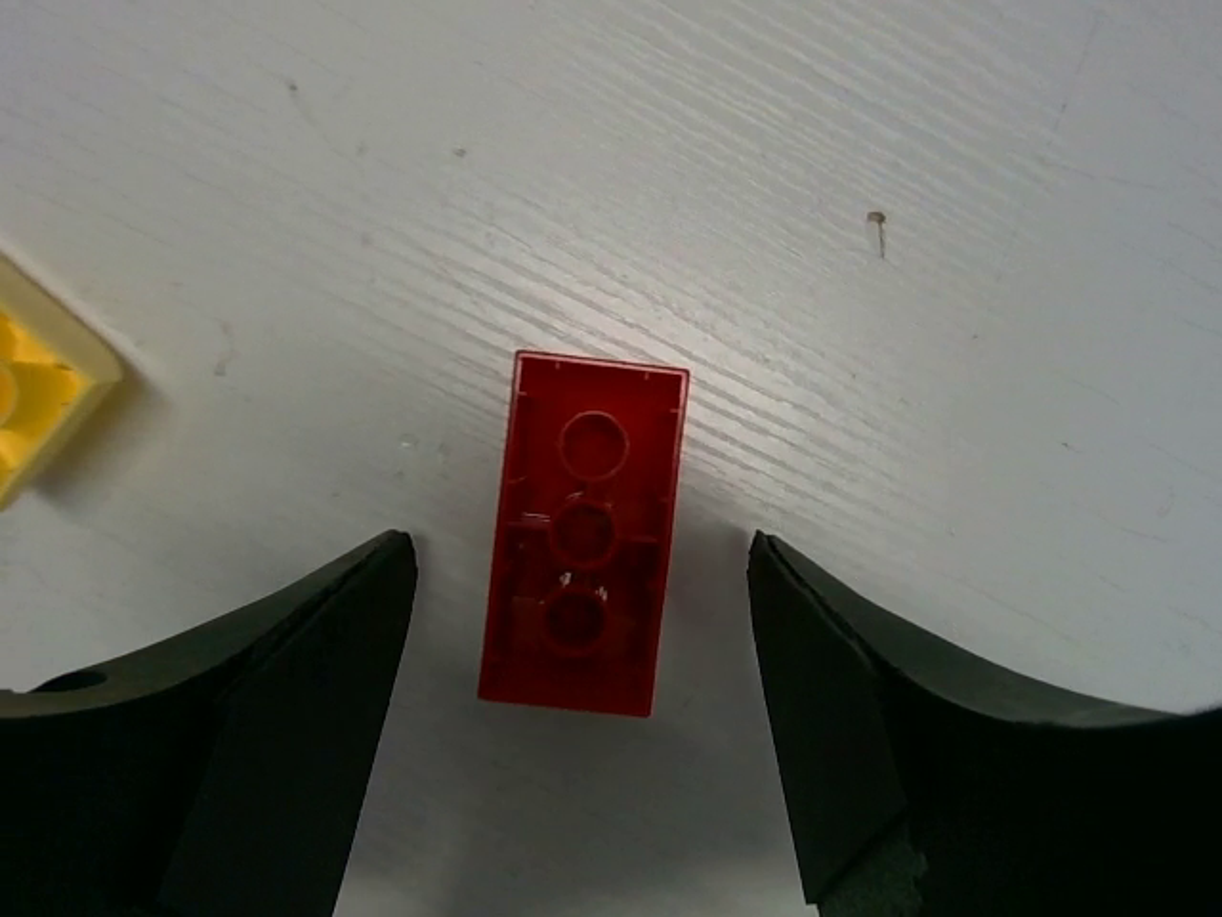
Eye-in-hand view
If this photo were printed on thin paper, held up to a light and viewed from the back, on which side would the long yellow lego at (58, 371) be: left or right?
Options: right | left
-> right
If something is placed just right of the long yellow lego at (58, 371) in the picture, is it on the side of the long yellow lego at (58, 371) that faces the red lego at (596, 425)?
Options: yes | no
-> yes
